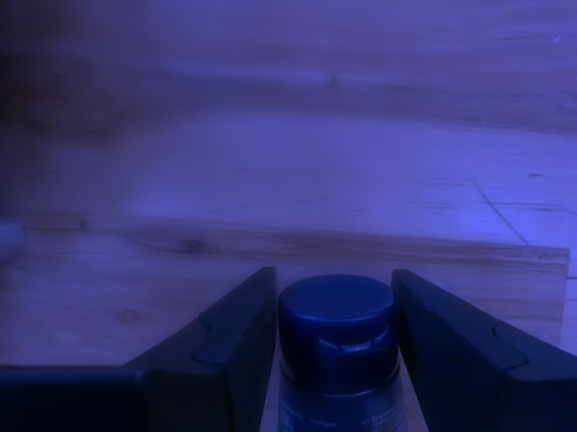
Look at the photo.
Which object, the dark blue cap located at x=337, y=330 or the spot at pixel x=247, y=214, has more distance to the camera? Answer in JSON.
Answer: {"estimate": "spot at pixel x=247, y=214"}
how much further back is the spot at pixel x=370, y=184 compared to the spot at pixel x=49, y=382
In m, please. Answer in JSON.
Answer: {"estimate_m": 0.080}
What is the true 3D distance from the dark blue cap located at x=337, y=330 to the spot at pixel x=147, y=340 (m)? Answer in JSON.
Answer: {"estimate_m": 0.069}
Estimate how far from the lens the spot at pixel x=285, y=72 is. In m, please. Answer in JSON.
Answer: {"estimate_m": 0.112}
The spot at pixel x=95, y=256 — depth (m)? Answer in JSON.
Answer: {"estimate_m": 0.119}
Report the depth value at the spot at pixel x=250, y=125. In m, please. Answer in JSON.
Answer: {"estimate_m": 0.114}
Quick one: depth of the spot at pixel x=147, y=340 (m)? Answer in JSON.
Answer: {"estimate_m": 0.122}
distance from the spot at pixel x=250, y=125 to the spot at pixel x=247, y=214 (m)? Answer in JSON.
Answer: {"estimate_m": 0.026}
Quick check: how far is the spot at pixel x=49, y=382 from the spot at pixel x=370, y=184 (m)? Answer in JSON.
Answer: {"estimate_m": 0.096}
